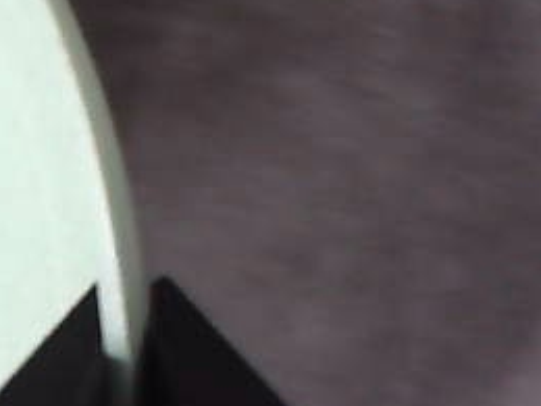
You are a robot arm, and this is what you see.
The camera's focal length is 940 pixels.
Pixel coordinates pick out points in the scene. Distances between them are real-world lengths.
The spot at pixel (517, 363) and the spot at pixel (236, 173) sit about 7.1 centimetres from each other.
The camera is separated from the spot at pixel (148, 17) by 23.3 centimetres.
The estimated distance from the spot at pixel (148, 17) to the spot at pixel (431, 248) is 8.8 centimetres.
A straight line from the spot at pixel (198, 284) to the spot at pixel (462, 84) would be 7.6 centimetres long.
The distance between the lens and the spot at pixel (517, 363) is 20.9 centimetres.
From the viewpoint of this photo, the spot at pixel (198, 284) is 22.6 centimetres away.
